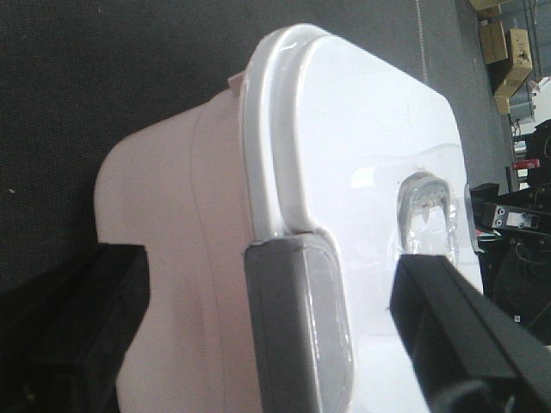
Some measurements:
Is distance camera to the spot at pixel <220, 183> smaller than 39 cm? Yes
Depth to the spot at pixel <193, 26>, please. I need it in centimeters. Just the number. 34.2
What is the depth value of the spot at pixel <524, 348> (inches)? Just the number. 2.9
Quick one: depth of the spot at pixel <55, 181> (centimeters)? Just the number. 22.6
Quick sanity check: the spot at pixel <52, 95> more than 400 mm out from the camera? No
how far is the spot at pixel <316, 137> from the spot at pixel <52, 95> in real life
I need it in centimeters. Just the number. 16.3
